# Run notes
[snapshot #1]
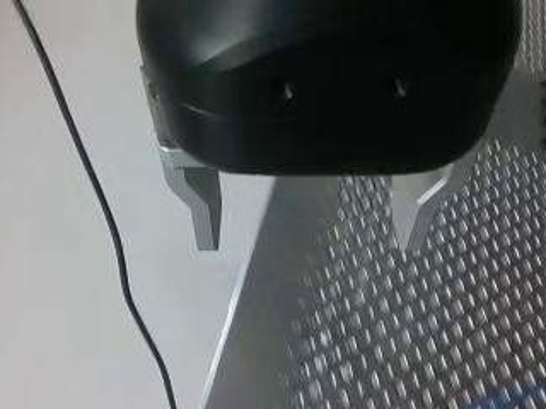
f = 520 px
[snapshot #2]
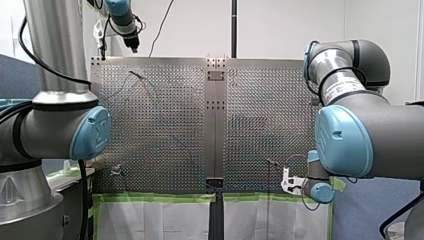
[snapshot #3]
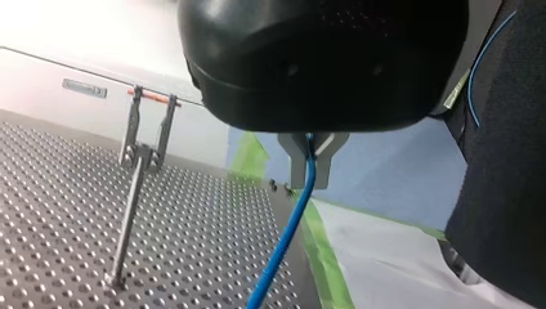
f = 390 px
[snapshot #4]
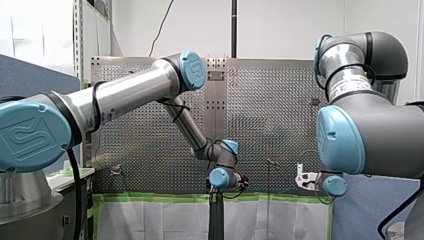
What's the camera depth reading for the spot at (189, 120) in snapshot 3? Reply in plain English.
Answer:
About 1145 mm from the camera.
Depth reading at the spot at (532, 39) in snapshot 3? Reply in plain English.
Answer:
Somewhere near 655 mm.
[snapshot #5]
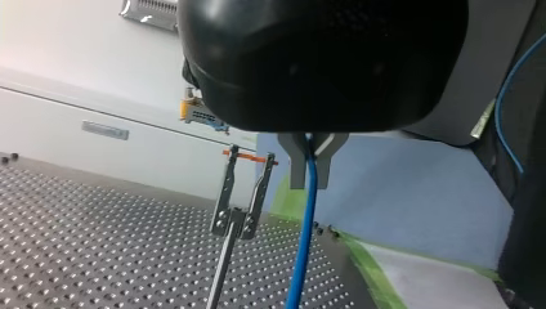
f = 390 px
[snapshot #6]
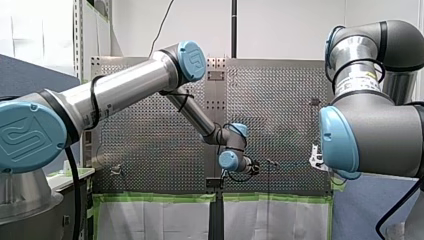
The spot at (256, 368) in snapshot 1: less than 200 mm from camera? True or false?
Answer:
False
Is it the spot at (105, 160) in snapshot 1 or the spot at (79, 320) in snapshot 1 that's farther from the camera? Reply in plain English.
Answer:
The spot at (105, 160) in snapshot 1 is deeper.
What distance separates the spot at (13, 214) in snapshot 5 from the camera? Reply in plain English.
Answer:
431 mm.
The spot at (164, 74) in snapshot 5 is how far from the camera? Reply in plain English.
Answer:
Approximately 1283 mm.
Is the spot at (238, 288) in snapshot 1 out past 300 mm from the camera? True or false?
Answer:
True
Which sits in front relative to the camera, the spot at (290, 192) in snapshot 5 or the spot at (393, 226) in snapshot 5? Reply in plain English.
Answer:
The spot at (290, 192) in snapshot 5 is closer to the camera.
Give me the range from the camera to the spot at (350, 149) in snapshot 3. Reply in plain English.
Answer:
1058 mm from the camera.
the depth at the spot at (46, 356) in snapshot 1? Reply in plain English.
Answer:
I'd estimate 352 mm.
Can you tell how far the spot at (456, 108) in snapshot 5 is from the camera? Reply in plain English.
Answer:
Its depth is about 1185 mm.
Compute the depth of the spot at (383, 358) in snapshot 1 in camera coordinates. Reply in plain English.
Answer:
390 mm, roughly.
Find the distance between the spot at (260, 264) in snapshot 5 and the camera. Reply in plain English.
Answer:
Roughly 482 mm.
